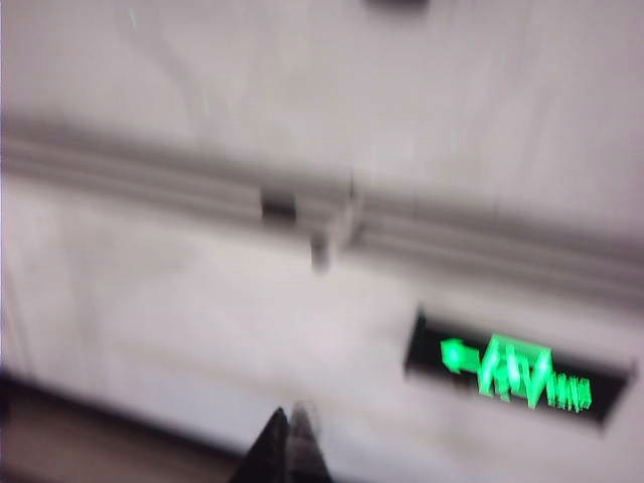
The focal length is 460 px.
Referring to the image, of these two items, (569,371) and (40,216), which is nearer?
(569,371)

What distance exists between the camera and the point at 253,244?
88.0cm

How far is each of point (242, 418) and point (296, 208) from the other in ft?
2.833

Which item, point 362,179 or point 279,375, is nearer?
point 362,179

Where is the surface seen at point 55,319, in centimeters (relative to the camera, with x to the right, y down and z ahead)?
(-68.4, 20.0, 115.8)

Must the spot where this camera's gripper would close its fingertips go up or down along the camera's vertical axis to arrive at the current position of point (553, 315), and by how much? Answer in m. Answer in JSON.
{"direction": "down", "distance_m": 0.091}

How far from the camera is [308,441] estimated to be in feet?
0.281

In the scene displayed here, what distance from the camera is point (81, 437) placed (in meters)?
1.285

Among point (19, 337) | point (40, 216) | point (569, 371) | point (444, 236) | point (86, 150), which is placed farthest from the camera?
point (19, 337)

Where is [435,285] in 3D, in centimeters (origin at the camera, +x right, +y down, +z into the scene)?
(19.1, 8.1, 81.4)

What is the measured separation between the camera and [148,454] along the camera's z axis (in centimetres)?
126.0

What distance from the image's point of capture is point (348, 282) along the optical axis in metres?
0.862

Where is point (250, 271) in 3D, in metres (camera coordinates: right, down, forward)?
(-0.155, 0.062, 0.913)

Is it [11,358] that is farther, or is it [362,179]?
[11,358]

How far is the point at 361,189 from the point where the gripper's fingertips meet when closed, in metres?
0.352

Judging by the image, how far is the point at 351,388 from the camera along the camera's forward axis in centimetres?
98.9

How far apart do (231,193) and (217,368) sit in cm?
72.0

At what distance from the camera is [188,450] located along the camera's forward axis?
126.6 cm

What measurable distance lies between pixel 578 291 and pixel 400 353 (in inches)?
23.13

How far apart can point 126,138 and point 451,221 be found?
0.355m

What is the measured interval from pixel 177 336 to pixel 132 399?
31.5cm

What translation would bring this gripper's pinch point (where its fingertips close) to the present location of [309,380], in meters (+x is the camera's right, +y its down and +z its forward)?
(-0.032, 0.274, 0.916)

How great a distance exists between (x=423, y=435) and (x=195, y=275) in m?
0.597

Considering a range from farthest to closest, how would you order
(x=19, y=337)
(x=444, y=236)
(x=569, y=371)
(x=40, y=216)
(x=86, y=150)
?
(x=19, y=337) > (x=40, y=216) > (x=569, y=371) > (x=86, y=150) > (x=444, y=236)

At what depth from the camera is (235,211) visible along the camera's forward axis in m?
0.451

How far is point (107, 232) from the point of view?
0.968 metres

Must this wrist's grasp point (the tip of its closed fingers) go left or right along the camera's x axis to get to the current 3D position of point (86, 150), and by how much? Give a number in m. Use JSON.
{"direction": "left", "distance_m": 0.265}
